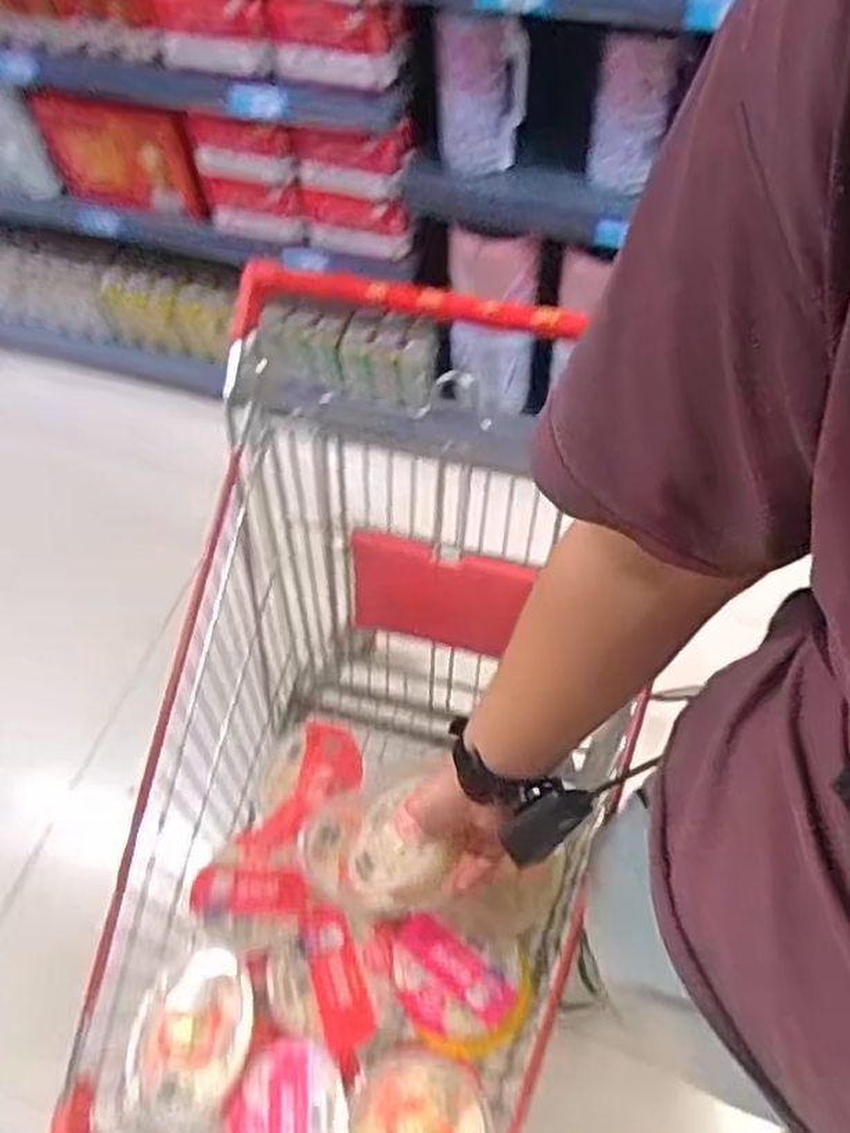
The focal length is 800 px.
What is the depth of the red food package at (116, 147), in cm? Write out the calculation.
Edge pixels: (27, 96), (205, 215)
True size ~ 44.0 cm
Apparent size = sqrt((205 - 27)**2 + (215 - 96)**2) = 214 px
Depth = focal length * true size / apparent size = 800 * 44.0 / 214 = 164.5 cm
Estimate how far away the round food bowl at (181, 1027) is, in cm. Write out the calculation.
Edge pixels: (215, 944), (167, 1132)
True size ~ 18.8 cm
Apparent size = sqrt((215 - 167)**2 + (1132 - 944)**2) = 194 px
Depth = focal length * true size / apparent size = 800 * 18.8 / 194 = 77.5 cm
